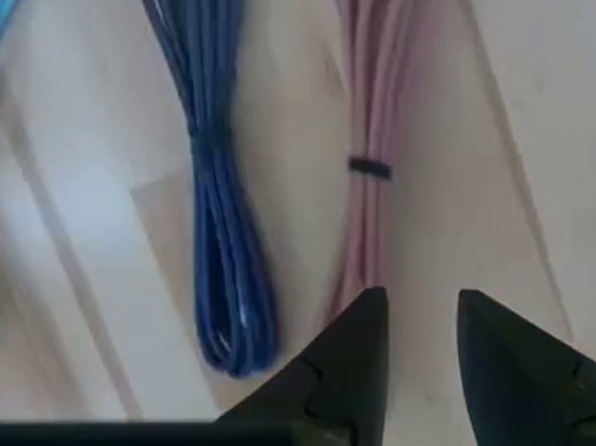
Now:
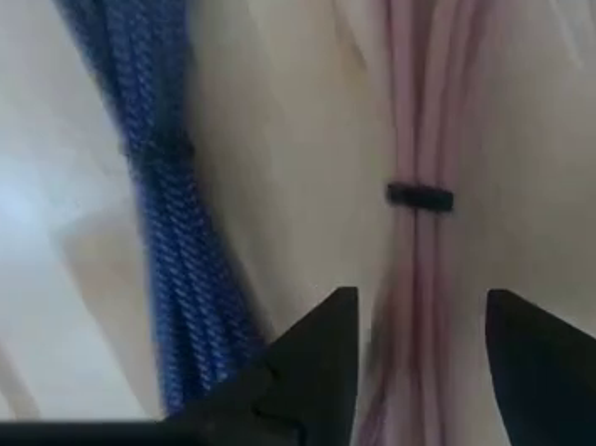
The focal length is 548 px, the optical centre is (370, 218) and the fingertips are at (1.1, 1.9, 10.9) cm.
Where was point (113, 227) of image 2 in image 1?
[173, 188]
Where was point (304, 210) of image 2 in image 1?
[298, 178]
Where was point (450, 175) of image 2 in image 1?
[388, 154]
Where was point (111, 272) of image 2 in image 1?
[169, 222]
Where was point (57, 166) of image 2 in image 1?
[140, 147]
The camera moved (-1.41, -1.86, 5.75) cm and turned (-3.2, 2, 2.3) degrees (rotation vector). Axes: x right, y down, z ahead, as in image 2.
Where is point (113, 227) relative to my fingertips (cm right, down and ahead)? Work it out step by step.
Same point in image 1: (173, 188)
Lens distortion: small
With the camera's turn undone = (173, 188) rotated by (3.2, -2, -2.3) degrees = (149, 165)
Disparity in y = 165 - 227 = -62 px
Pixels from centre = 165 - 218 = -53 px
Depth = (focal length * move down - pixels from centre * move ahead) / disparity = (548 * (-1.86) - (-53) * 5.75) / (-62) = (-1019.28 - (-304.75)) / (-62) = -714.53 / (-62) = 11.5 cm
Right of the camera = (x - centre x) * depth / focal length = (113 - 370) * 11.5 / 548 = -5.4 cm
Down from the camera = (y - centre y) * depth / focal length = (227 - 218) * 11.5 / 548 = 0.2 cm
From the fingertips = (right, down, depth) - fingertips = (-5.4, 0.2, 11.5) - (1.1, 1.9, 10.9) = (-6.5, -1.7, 0.6) cm
Between the fingers? no
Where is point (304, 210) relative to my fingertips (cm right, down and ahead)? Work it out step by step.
Same point in image 1: (298, 178)
Lens distortion: small
With the camera's turn undone = (298, 178) rotated by (3.2, -2, -2.3) degrees = (276, 150)
Disparity in y = 150 - 210 = -60 px
Pixels from centre = 150 - 218 = -68 px
Depth = (focal length * move down - pixels from centre * move ahead) / disparity = (548 * (-1.86) - (-68) * 5.75) / (-60) = (-1019.28 - (-391)) / (-60) = -628.28 / (-60) = 10.5 cm
Right of the camera = (x - centre x) * depth / focal length = (304 - 370) * 10.5 / 548 = -1.3 cm
Down from the camera = (y - centre y) * depth / focal length = (210 - 218) * 10.5 / 548 = -0.2 cm
From the fingertips = (right, down, depth) - fingertips = (-1.3, -0.2, 10.5) - (1.1, 1.9, 10.9) = (-2.4, -2.1, -0.4) cm
Between the fingers? no
